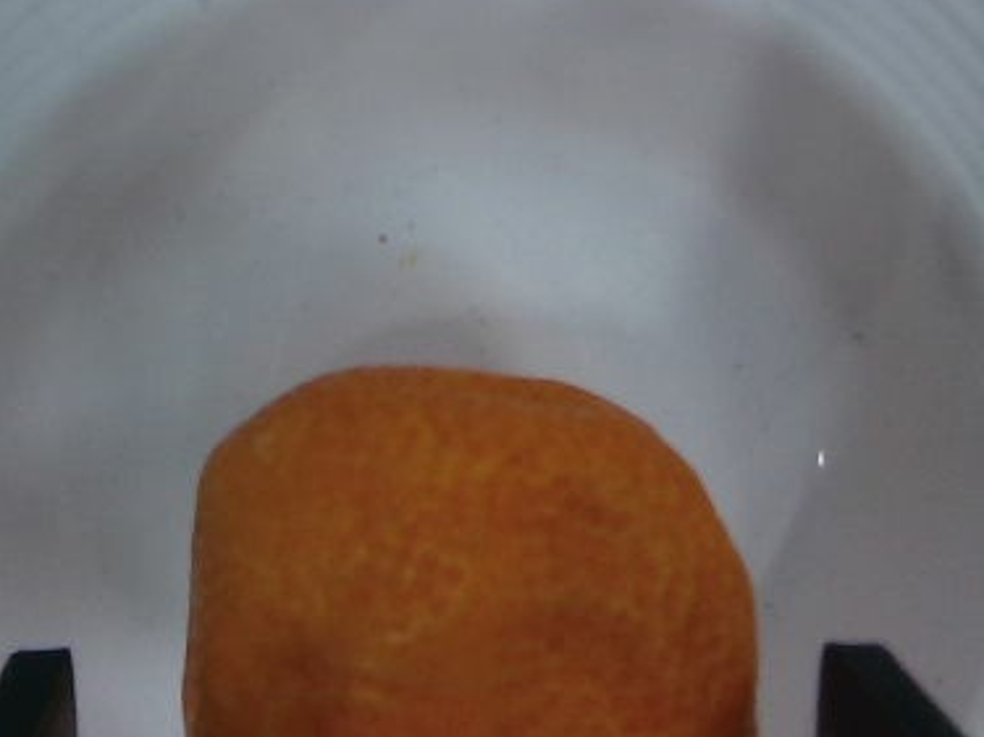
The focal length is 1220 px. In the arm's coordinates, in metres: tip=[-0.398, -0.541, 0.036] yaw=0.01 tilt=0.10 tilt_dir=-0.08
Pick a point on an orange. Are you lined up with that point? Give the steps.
Orange: at (476, 646)
Going straight down, the gripper lands at: (434, 679)
Gap right in the image ~ 0.000 m
Gap up in the image ~ 0.019 m
Image right, in the arm's axes = (cos(yaw), sin(yaw)) = (cos(0.01), sin(0.01)) = (1.000, 0.010)
Image up, in the arm's axes = (-sin(yaw), cos(yaw)) = (-0.010, 1.000)
Move = gap right * image right + gap up * image up = 0.000 * (1.000, 0.010) + 0.019 * (-0.010, 1.000) = (0.000, 0.019) m
New position = tip + move = (-0.398, -0.541) + (0.000, 0.019) = (-0.398, -0.522) m
Distance to move = sqrt(0.000**2 + 0.019**2) = 0.019 m
Lined up (within 0.02 m)? 0.019 < 0.02, so yes
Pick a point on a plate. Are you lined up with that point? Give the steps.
Plate: at (539, 27)
Going straight down, the gripper lands at: (434, 679)
Gap right in the image ~ 0.018 m
Gap up in the image ~ 0.085 m
Image right, in the arm's axes = (cos(yaw), sin(yaw)) = (cos(0.01), sin(0.01)) = (1.000, 0.010)
Image up, in the arm's axes = (-sin(yaw), cos(yaw)) = (-0.010, 1.000)
Move = gap right * image right + gap up * image up = 0.018 * (1.000, 0.010) + 0.085 * (-0.010, 1.000) = (0.017, 0.085) m
New position = tip + move = (-0.398, -0.541) + (0.017, 0.085) = (-0.381, -0.456) m
Distance to move = sqrt(0.017**2 + 0.085**2) = 0.087 m
Lined up (within 0.02 m)? 0.087 >= 0.02, so no
